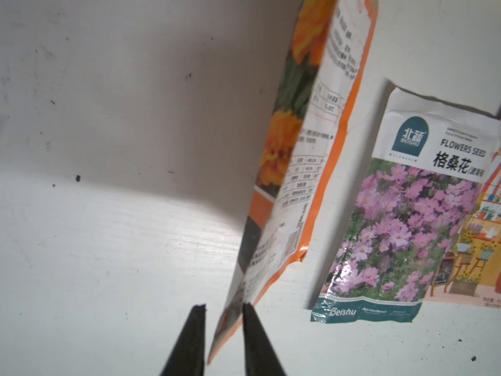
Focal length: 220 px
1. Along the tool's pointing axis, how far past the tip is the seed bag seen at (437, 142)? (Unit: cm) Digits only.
8.7
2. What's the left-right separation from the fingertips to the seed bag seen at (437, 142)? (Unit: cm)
right 14.9
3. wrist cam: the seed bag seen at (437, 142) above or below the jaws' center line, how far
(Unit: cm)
up 4.7
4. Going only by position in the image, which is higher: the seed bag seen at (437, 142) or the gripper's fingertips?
the seed bag seen at (437, 142)
